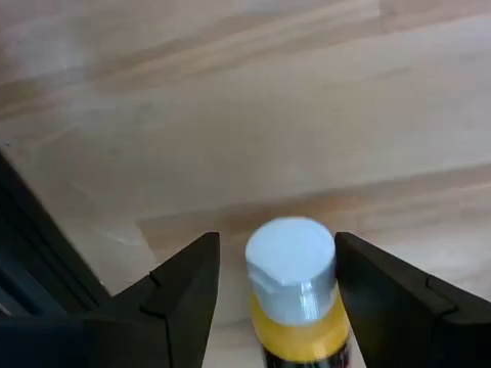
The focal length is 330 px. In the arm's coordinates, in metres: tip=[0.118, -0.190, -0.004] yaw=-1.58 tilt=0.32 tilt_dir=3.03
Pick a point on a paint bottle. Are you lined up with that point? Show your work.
Paint bottle: at (297, 297)
Where the gripper would land: (280, 244)
Gap right in the image ~ 0.004 m
Gap up in the image ~ 0.002 m
Image right, in the arm's axes = (cos(yaw), sin(yaw)) = (cos(-1.58), sin(-1.58)) = (-0.009, -1.000)
Image up, in the arm's axes = (-sin(yaw), cos(yaw)) = (1.000, -0.009)
Move = gap right * image right + gap up * image up = 0.004 * (-0.009, -1.000) + 0.002 * (1.000, -0.009) = (0.002, -0.004) m
New position = tip + move = (0.118, -0.190) + (0.002, -0.004) = (0.120, -0.194) m
Length of the move = sqrt(0.002**2 + (-0.004)**2) = 0.004 m
Lined up (within 0.02 m)? 0.004 < 0.02, so yes
